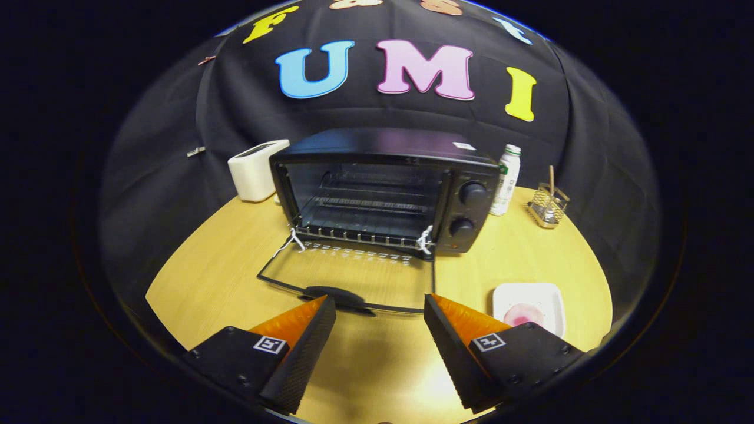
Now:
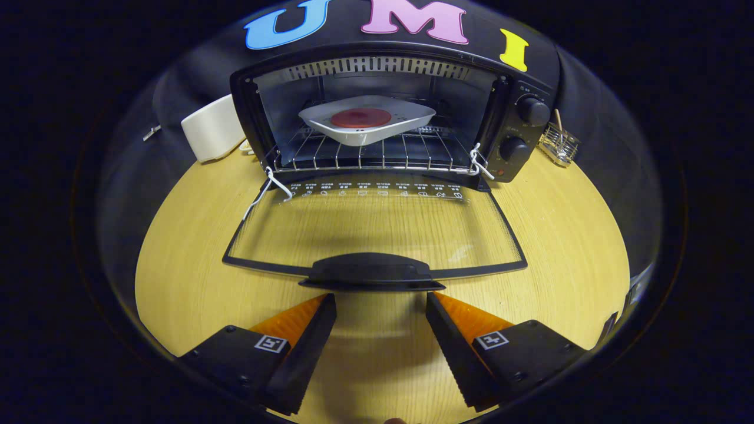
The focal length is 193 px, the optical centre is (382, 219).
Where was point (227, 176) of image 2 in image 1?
[263, 219]
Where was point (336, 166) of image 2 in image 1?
[332, 236]
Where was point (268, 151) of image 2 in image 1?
[293, 216]
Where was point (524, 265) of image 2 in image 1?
hidden
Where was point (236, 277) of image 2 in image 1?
[259, 290]
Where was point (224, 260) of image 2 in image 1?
[254, 279]
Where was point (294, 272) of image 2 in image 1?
[296, 295]
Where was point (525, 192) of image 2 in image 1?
[489, 258]
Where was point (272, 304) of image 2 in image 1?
[278, 310]
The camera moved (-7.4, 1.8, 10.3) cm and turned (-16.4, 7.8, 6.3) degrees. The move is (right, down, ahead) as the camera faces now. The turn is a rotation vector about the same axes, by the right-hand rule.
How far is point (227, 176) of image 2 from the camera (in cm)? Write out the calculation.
Match in image 1: (263, 219)
Lens distortion: too large to triangulate
Estimated depth ≈ 24.5 cm
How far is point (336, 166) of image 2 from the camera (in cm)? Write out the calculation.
Match in image 1: (332, 236)
Lens distortion: too large to triangulate
Estimated depth ≈ 19.6 cm
